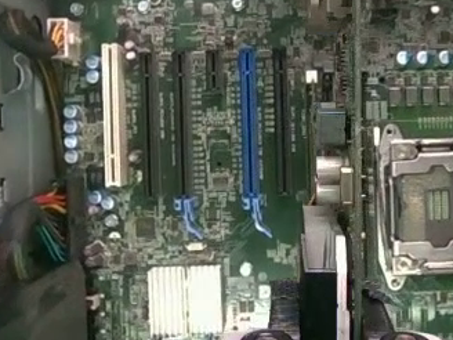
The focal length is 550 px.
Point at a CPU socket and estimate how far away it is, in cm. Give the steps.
Position in the image: (435, 184)
Edges: (434, 138), (440, 272)
Size in pixels = √((440 - 434)² + (272 - 138)²) = 134 px
Real size ≈ 8.3 cm
Depth = focal length · real size / size in pixels = 550 · 8.3 / 134 = 34.1 cm
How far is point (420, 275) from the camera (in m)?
0.339
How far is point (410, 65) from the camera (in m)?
0.340
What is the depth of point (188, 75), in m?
0.337
